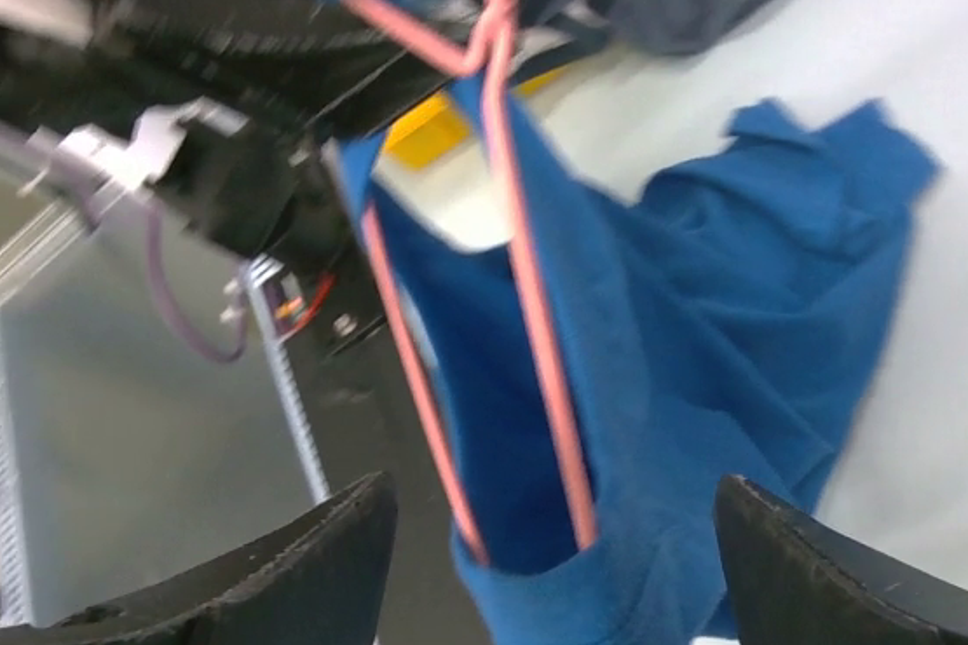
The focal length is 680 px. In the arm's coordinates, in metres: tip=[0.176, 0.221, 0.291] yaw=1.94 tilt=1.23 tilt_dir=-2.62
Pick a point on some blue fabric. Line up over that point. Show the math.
Blue fabric: at (724, 305)
Spot straight below the gripper: (744, 564)
Error right in the picture ≈ 0.008 m, ignoring height (the point only appears left of the landing spot because of the viewpoint)
Error up in the picture ≈ 0.138 m
Picture right, in the arm's axes = (cos(yaw), sin(yaw)) = (cos(1.94), sin(1.94)) = (-0.361, 0.933)
Picture up, in the arm's axes = (-sin(yaw), cos(yaw)) = (-0.933, -0.361)
Move = error right · picture right + error up · picture up = 0.008 · (-0.361, 0.933) + 0.138 · (-0.933, -0.361) = (-0.132, -0.042) m
Goal = tip + move = (0.176, 0.221) + (-0.132, -0.042) = (0.044, 0.179) m
Distance to move = √((-0.132)² + (-0.042)²) = 0.139 m
Already lined up (within 0.02 m)? 0.139 ≥ 0.02, so no
